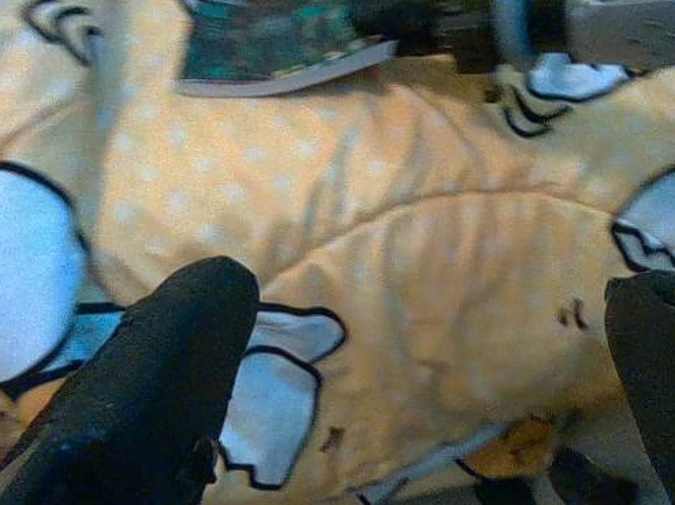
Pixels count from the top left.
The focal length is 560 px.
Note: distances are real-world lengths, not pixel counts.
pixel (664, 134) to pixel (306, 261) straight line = 0.25 metres
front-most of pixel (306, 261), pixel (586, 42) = pixel (586, 42)
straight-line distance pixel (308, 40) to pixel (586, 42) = 0.18 metres
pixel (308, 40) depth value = 0.37 metres
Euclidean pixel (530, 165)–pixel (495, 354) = 0.13 metres
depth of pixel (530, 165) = 0.35 metres
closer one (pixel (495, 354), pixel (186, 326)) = pixel (186, 326)
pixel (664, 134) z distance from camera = 0.35 metres
